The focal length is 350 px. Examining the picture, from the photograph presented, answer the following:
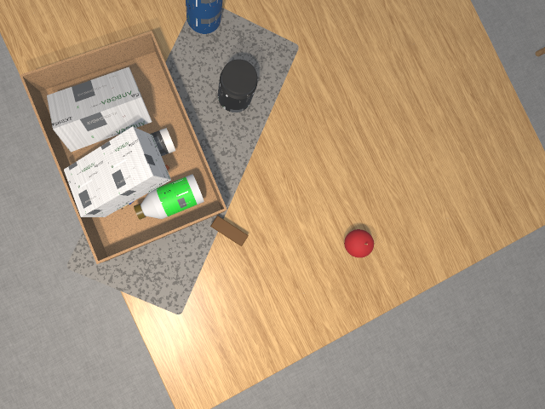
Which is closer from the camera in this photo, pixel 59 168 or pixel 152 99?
pixel 59 168

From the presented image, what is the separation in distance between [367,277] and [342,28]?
0.571 metres

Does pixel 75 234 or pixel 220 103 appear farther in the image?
pixel 75 234

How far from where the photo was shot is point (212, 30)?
29.85 inches

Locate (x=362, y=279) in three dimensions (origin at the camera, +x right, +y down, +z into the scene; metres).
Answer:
(0.195, 0.166, 0.803)

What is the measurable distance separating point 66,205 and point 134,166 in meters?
0.924

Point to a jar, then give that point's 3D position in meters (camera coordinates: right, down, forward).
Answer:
(237, 85), at (-0.069, -0.226, 0.667)

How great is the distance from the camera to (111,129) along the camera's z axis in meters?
0.649

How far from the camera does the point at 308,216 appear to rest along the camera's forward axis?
788 mm

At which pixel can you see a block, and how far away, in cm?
(229, 231), 73.1 cm

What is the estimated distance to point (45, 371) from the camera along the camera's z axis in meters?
1.263

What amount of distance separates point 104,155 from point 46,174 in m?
0.916

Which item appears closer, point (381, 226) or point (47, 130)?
point (47, 130)

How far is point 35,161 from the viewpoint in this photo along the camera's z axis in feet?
4.284

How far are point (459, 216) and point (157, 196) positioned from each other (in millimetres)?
683

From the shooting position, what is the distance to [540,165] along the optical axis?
914mm

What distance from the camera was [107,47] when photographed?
651 mm

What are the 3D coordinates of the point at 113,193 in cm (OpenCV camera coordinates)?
(-28.1, -1.9, 60.1)

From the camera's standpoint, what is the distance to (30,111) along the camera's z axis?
4.313ft

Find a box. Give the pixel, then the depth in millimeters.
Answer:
[117, 174], 601 millimeters
